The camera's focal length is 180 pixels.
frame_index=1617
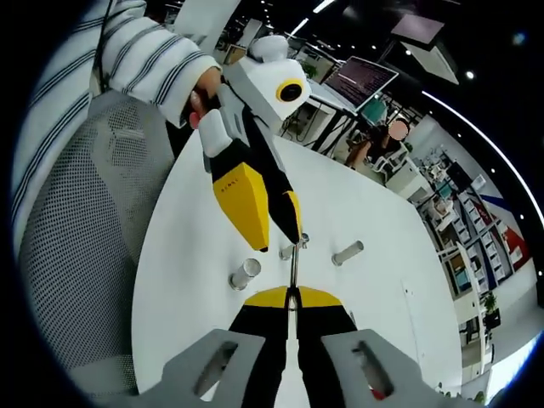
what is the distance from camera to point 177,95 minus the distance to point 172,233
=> -8.2 cm
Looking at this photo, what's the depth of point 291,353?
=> 18.1 cm
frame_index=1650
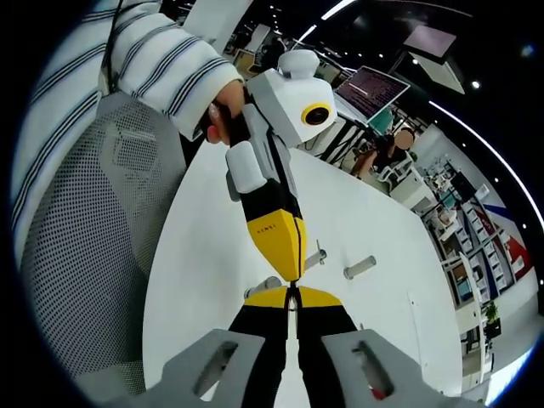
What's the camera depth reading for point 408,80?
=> 112.6 cm
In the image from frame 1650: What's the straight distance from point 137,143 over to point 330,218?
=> 39.4 cm
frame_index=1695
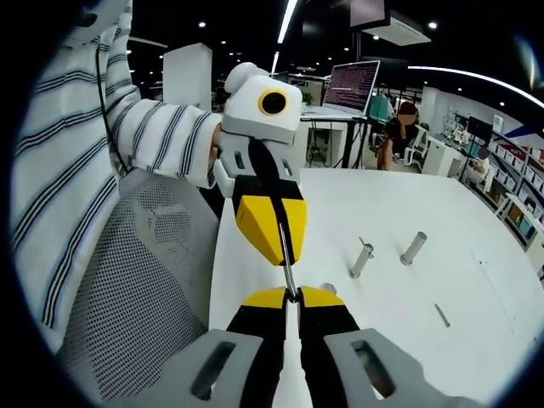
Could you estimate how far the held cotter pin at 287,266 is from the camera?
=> 10.7 cm
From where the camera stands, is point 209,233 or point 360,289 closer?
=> point 360,289
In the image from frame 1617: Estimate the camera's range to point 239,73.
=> 11.9 cm
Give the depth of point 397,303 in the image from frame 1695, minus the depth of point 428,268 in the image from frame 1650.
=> -35.3 cm
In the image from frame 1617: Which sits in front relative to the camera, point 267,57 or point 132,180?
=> point 267,57
